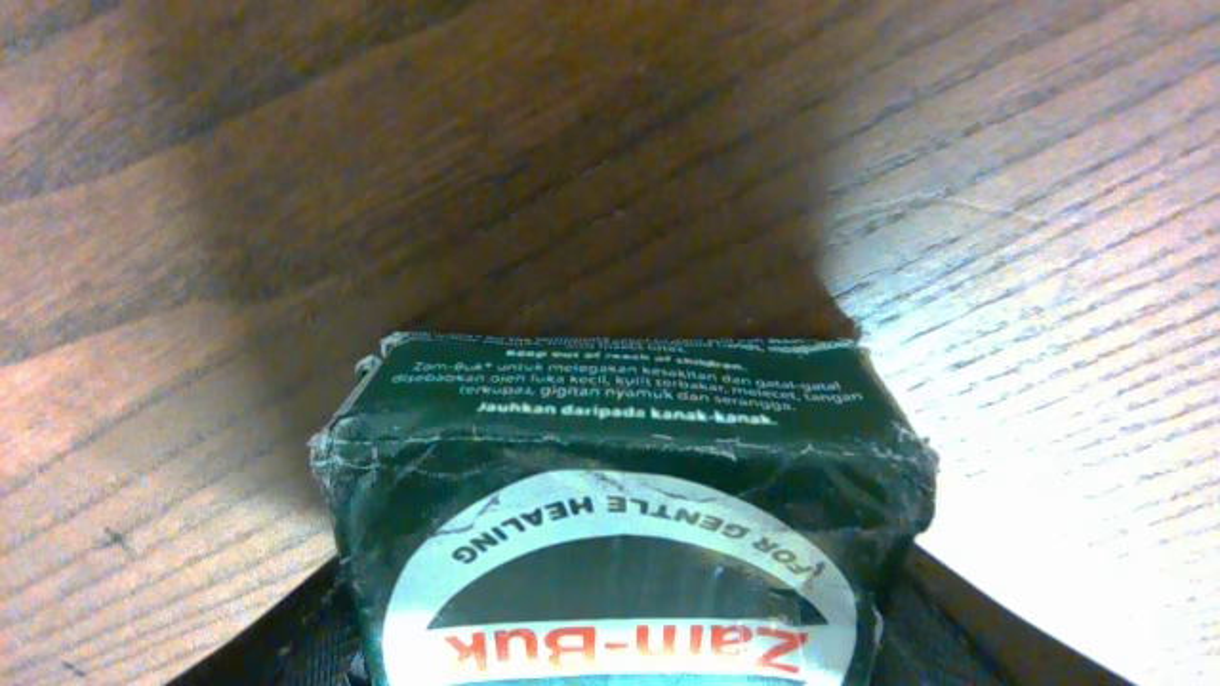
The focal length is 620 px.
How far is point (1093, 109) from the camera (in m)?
0.069
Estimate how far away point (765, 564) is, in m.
0.063
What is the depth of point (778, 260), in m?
0.077
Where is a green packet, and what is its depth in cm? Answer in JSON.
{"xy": [633, 507], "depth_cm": 6.0}
